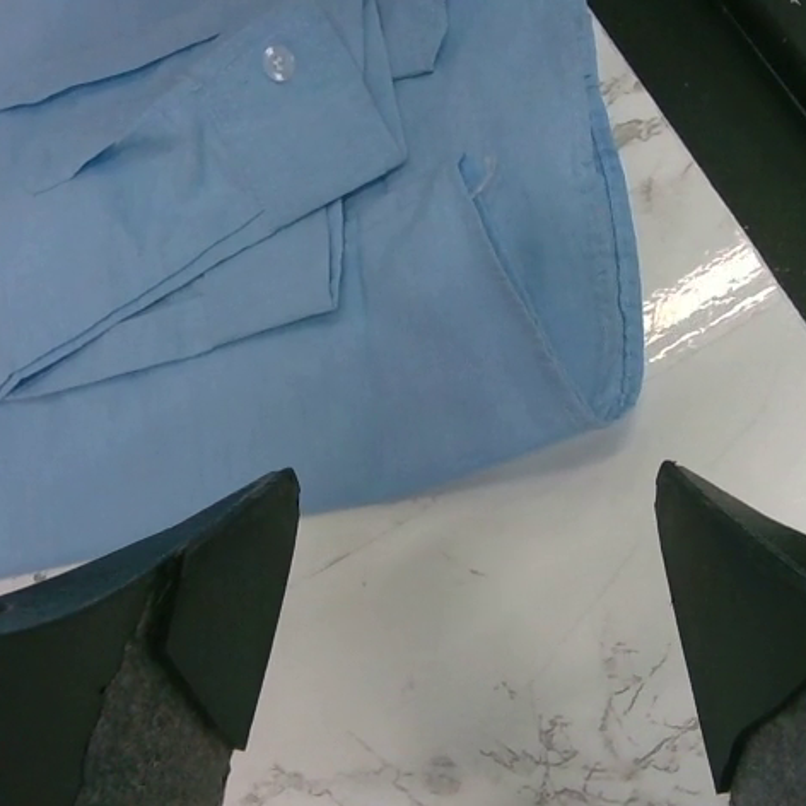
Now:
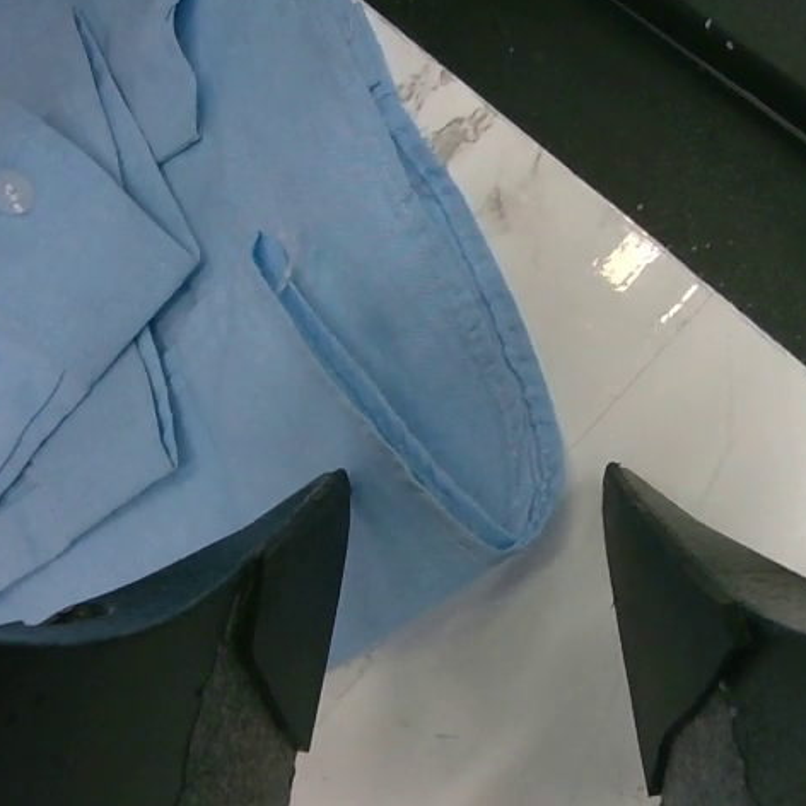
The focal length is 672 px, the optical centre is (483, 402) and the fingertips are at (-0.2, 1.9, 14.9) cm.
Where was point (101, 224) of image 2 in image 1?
[339, 109]
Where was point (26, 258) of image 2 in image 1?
[268, 116]
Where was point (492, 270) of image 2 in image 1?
[629, 235]
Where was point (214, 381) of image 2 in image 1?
[384, 254]
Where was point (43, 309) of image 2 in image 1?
[265, 159]
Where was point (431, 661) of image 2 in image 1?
[483, 513]
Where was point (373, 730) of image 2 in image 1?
[418, 555]
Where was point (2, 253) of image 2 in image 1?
[251, 106]
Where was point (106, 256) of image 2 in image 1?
[333, 135]
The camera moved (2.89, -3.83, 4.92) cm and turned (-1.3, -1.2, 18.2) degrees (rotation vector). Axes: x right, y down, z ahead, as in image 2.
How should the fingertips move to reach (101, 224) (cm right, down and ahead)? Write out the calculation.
In image 1: (339, 109)
Lens distortion: small
Corrected for the turn = (339, 109) rotated by (1.3, 1.2, -18.2) degrees = (265, 151)
Shift in x = 265 - 101 = 164 px
Pixels from centre = 265 - 483 = -218 px
Depth = (focal length * move right - pixels from centre * move ahead) / shift = (672 * 2.89 - (-218) * 4.92) / 164 = (1942.08 - (-1072.56)) / 164 = 3014.64 / 164 = 18.4 cm
Right of the camera = (x - centre x) * depth / focal length = (101 - 483) * 18.4 / 672 = -10.5 cm
Down from the camera = (y - centre y) * depth / focal length = (224 - 402) * 18.4 / 672 = -4.9 cm
From the fingertips = (right, down, depth) - fingertips = (-10.5, -4.9, 18.4) - (-0.2, 1.9, 14.9) = (-10.3, -6.8, 3.5) cm
Is that point where the fingertips would close? no
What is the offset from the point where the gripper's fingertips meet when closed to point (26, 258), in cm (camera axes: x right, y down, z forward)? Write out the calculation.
In image 1: (268, 116)
Lens distortion: small
Corrected for the turn = (268, 116) rotated by (1.3, 1.2, -18.2) degrees = (201, 180)
Shift in x = 201 - 26 = 175 px
Pixels from centre = 201 - 483 = -282 px
Depth = (focal length * move right - pixels from centre * move ahead) / shift = (672 * 2.89 - (-282) * 4.92) / 175 = (1942.08 - (-1387.44)) / 175 = 3329.52 / 175 = 19.0 cm
Right of the camera ≈ -13.1 cm
Down from the camera ≈ -4.1 cm
From the fingertips = (right, down, depth) - fingertips = (-13.1, -4.1, 19.0) - (-0.2, 1.9, 14.9) = (-12.9, -6.0, 4.1) cm
Is that point where the fingertips would close? no
